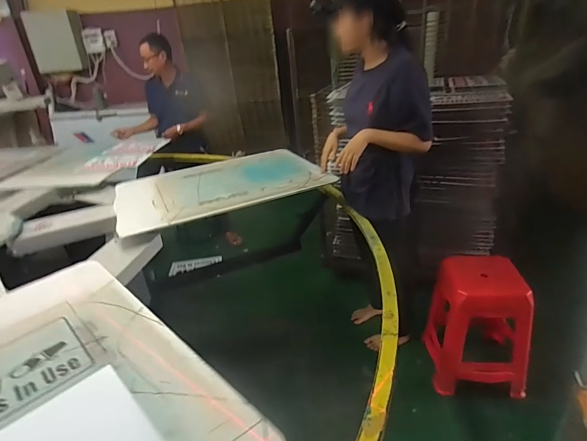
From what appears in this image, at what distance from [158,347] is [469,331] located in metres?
1.225

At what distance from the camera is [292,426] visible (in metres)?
2.570

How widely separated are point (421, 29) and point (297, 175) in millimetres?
1136

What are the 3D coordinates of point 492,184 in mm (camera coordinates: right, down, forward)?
(947, -171, 1748)

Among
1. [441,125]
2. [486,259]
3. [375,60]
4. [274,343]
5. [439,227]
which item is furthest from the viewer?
[274,343]

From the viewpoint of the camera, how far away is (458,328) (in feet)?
4.869

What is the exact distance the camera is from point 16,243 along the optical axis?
126.3 centimetres

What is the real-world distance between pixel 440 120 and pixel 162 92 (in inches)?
73.87

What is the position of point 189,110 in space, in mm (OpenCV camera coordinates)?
(-742, -787, 2617)

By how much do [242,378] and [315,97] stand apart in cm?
199.1

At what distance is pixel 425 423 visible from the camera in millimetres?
1424

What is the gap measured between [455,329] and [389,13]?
47.36 inches

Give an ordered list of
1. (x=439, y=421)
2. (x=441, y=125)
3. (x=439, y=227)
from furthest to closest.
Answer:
(x=439, y=227)
(x=441, y=125)
(x=439, y=421)

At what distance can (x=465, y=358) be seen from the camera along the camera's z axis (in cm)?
144.4

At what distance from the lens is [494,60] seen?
2.063 m

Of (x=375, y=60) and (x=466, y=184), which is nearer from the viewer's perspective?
(x=375, y=60)

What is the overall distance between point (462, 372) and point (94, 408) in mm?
1324

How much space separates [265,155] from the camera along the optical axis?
1916mm

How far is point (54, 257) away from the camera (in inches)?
75.08

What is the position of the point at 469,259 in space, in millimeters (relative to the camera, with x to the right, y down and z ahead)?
(759, 169, 1581)

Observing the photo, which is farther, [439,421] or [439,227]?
[439,227]

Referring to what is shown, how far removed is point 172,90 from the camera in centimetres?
254.8
